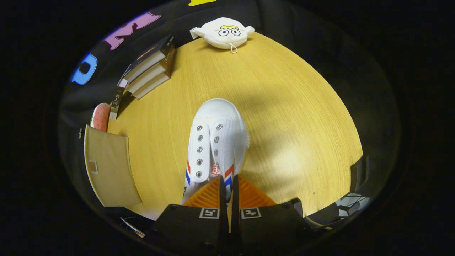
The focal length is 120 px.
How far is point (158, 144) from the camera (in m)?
0.247
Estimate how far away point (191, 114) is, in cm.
24.3
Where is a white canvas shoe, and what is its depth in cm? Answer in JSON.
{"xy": [218, 144], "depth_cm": 14.8}
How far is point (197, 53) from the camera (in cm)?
33.4
